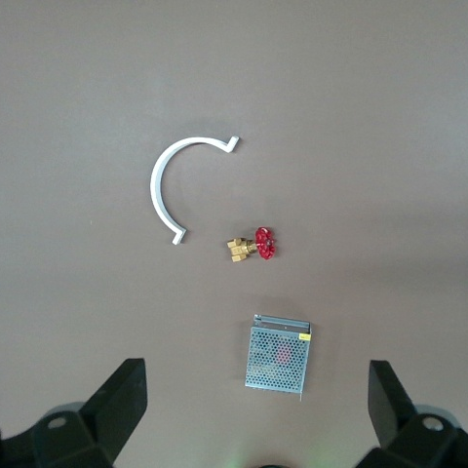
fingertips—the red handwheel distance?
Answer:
Approx. 43.2cm
